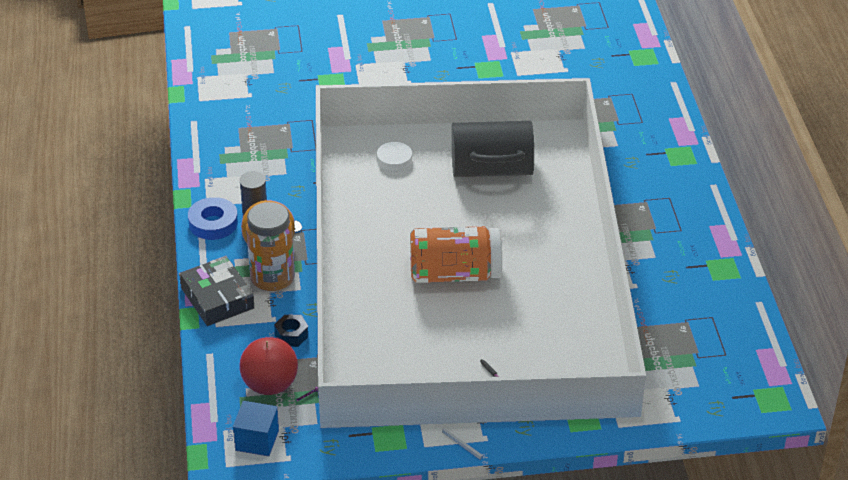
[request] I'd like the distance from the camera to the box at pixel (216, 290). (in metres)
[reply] 2.42 meters
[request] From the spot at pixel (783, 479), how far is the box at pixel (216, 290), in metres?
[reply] 0.80 meters
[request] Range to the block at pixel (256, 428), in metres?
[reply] 2.22 meters
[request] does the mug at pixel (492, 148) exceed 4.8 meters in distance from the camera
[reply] no
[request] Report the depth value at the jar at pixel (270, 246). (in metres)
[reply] 2.40 meters
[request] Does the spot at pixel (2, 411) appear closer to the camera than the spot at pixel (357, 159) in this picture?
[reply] no
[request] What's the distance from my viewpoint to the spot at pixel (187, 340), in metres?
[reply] 2.39 meters
